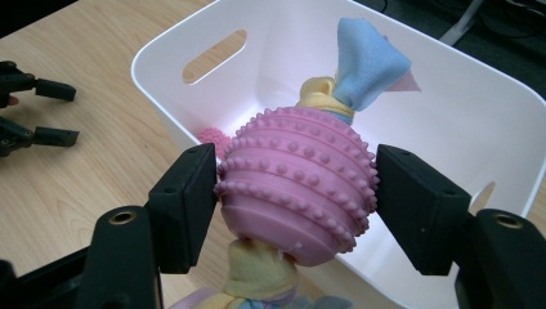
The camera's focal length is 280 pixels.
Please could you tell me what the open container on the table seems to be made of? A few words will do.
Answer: Smooth, rigid plastic
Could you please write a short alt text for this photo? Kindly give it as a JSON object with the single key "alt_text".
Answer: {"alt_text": "Black gripper fingers hold a bumpy pink toy with knotted pastel fabric at both ends, over a white bin on a wooden-looking table."}
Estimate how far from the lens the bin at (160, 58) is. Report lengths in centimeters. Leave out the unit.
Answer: 22.5
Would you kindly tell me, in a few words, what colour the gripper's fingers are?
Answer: Black
